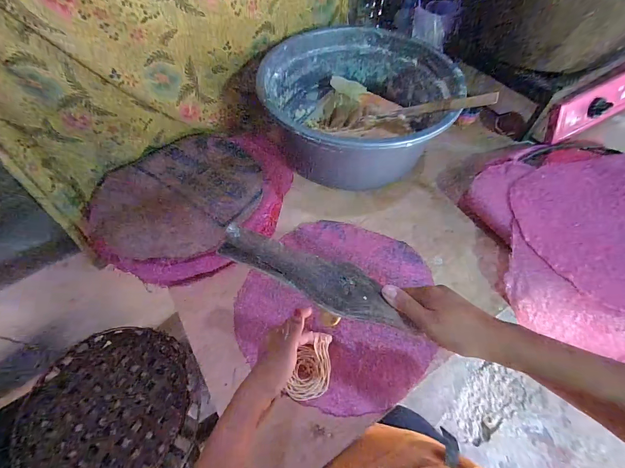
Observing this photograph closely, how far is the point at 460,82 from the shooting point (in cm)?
61.2

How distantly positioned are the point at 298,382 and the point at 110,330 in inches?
27.48

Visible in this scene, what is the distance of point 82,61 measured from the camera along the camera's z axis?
0.51 m

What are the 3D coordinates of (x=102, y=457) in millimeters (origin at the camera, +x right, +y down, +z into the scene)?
(-507, 541, 713)

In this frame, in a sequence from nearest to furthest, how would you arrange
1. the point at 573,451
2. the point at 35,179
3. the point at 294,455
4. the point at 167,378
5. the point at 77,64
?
1. the point at 294,455
2. the point at 77,64
3. the point at 35,179
4. the point at 167,378
5. the point at 573,451

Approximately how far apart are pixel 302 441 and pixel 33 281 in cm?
93.9

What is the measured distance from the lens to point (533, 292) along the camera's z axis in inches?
20.68

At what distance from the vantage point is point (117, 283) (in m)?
1.08

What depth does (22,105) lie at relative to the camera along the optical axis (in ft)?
1.71

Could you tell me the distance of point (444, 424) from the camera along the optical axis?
1.23 m

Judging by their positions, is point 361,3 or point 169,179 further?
point 361,3

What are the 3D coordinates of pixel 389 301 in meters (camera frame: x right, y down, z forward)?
(0.089, 0.078, 0.338)

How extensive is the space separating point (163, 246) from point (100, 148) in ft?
0.97

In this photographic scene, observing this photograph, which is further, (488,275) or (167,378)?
(167,378)

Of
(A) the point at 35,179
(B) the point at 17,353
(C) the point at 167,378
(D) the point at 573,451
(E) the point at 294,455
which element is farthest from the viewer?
(D) the point at 573,451

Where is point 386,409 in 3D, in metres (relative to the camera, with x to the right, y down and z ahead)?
(0.109, 0.259, 0.435)

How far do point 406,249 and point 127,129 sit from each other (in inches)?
25.78

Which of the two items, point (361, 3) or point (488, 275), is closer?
point (488, 275)

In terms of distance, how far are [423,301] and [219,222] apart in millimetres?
415

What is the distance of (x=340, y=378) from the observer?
458mm

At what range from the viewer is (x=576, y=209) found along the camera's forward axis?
619 mm

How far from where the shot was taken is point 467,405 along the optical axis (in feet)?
4.16

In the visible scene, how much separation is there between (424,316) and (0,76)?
73.3 centimetres
